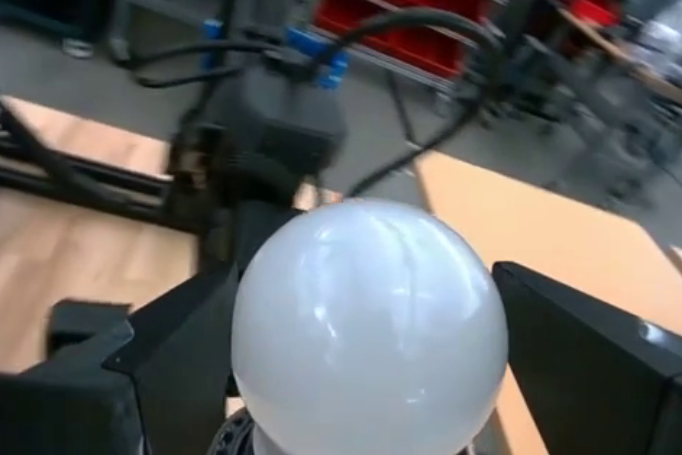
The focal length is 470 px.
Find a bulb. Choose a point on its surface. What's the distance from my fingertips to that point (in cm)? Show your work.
Where the fingertips would meet: at (367, 278), depth ~ 10.9 cm
Bulb: at (369, 322), depth ~ 8.3 cm
Ahead = object depth - fingertip depth = 8.3 - 10.9 = -2.6 cm
Right of the fingertips ~ -0.2 cm
Down from the fingertips ~ 0.4 cm
Distance = sqrt(ahead**2 + right**2 + down**2) = sqrt((-2.6)**2 + (-0.2)**2 + 0.4**2) = 2.6 cm
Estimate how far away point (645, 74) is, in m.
2.675
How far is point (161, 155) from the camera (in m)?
0.645
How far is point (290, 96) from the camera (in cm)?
23.2
